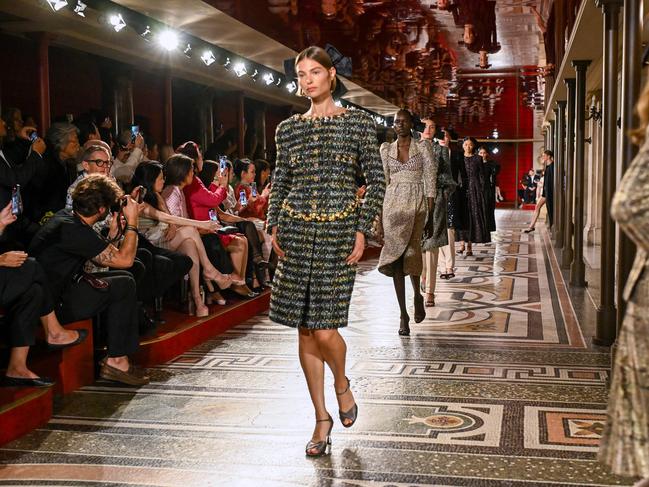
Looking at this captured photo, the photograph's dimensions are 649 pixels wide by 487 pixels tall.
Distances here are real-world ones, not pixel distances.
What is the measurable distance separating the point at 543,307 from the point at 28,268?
16.0 ft

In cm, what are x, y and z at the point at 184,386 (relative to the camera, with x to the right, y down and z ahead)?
(-79, 80, 505)

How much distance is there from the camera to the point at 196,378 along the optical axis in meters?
5.25

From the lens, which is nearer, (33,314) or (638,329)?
(638,329)

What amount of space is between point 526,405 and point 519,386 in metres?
0.41

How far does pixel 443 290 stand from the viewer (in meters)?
9.08

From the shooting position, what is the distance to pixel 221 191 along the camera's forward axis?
7.48 metres

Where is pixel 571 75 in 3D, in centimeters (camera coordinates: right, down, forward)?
(289, -196, 1052)

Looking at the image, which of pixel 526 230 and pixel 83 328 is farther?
pixel 526 230

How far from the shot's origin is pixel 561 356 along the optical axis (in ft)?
18.8

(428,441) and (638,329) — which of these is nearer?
(638,329)

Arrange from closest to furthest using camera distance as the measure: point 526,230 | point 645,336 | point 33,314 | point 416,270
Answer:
point 645,336 < point 33,314 < point 416,270 < point 526,230

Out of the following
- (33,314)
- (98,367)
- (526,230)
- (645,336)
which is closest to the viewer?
(645,336)

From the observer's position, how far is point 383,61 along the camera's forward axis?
15.1m

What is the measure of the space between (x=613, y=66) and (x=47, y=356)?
3.82 m

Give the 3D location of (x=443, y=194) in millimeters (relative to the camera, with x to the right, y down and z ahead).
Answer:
(1110, -457, 8391)

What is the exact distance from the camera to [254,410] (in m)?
4.52

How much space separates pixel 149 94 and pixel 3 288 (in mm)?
9934

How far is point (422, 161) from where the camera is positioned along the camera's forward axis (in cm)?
654

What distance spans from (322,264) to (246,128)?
1398cm

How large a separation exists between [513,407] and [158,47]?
8361 millimetres

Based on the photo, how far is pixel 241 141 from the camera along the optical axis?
1630cm

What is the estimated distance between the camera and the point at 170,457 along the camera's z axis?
150 inches
